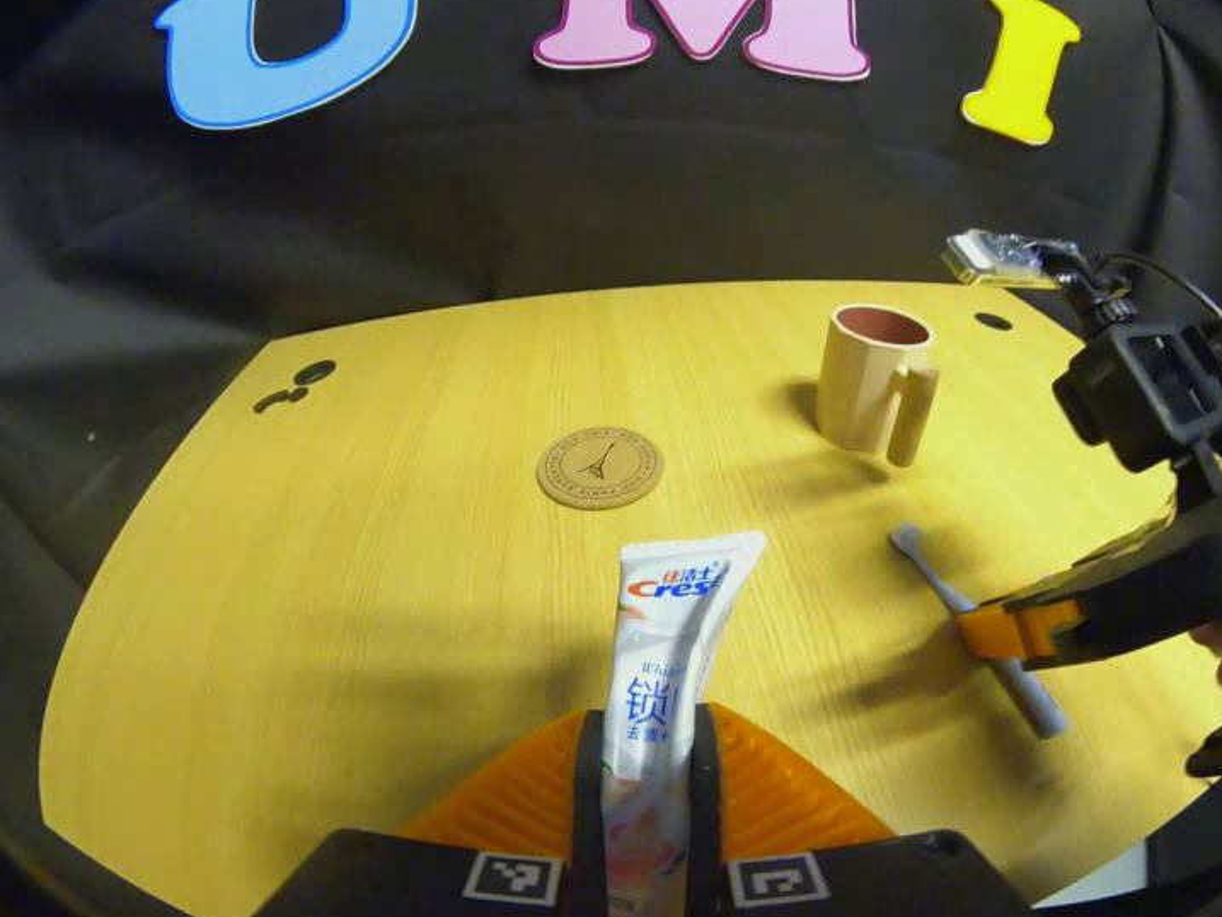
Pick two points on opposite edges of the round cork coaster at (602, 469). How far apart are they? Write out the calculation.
Real size ≈ 9.0 cm
Edges: (537, 468), (662, 468)
Apparent size = 662 - 537 = 125 px
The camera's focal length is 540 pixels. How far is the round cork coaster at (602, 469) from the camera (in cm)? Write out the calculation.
Distance = focal length × real size / apparent size = 540 × 9.0 / 125 = 38.9 cm
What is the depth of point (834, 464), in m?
0.37
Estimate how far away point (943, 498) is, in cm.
33.0
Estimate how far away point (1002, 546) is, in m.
0.29
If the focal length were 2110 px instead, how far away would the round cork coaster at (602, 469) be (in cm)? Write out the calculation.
Distance = focal length × real size / apparent size = 2110 × 9.0 / 125 = 151.9 cm
